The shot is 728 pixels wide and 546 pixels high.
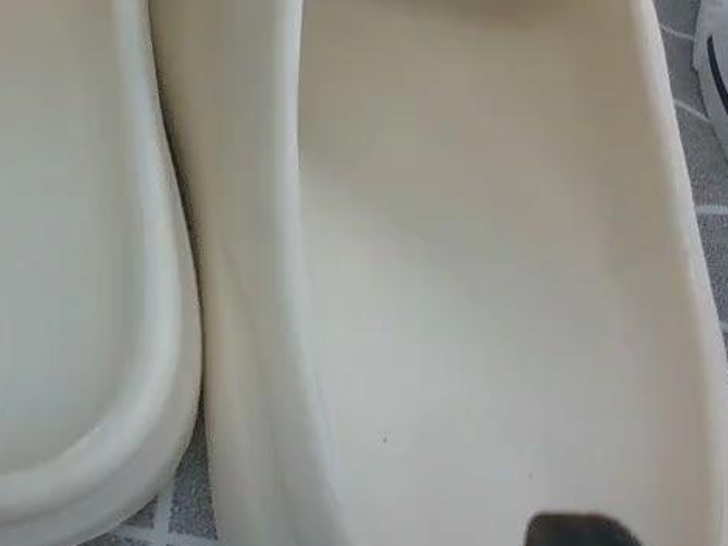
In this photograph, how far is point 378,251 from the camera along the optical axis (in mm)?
279

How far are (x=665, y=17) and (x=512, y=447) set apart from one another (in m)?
0.193

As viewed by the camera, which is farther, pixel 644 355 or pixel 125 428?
pixel 644 355

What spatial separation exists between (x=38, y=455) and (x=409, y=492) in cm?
6.3

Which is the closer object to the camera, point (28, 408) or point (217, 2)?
point (28, 408)

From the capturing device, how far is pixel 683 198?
273 millimetres

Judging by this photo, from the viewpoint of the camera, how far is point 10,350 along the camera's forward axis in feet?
0.755

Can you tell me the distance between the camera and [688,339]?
260 millimetres

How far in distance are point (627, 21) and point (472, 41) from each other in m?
0.039

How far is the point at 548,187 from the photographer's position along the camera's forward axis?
11.63 inches

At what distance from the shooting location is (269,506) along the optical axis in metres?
0.221

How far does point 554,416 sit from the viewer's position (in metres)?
0.258

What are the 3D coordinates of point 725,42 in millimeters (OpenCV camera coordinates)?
(92, -59, 375)

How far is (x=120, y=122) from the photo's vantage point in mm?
257

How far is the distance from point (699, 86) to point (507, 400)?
15.7cm

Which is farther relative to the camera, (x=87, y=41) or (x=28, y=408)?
(x=87, y=41)

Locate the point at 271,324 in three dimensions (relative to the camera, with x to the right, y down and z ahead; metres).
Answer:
(-0.015, 0.009, 0.234)

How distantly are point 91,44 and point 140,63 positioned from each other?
17mm

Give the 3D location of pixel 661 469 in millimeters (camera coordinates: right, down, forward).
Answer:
(50, 34, 248)

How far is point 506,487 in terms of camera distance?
0.245m
